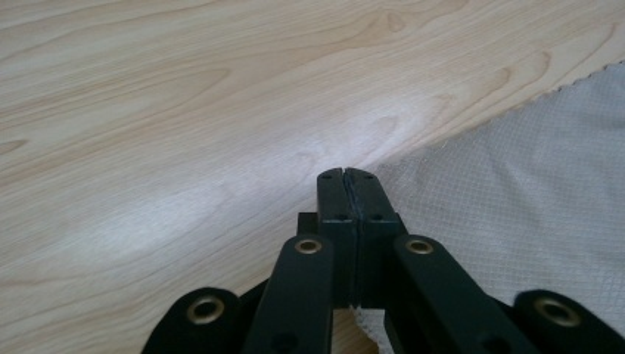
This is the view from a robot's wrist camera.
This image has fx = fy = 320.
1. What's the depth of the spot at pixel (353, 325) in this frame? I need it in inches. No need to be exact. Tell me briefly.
The spot at pixel (353, 325) sits 5 in from the camera.
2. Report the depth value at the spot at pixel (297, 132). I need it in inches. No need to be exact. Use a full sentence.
Along the camera's viewing axis, the spot at pixel (297, 132) is 6 in out.
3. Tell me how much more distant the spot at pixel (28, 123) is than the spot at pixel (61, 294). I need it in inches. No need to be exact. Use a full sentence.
Along the optical axis, the spot at pixel (28, 123) is offset behind the spot at pixel (61, 294) by 1 in.
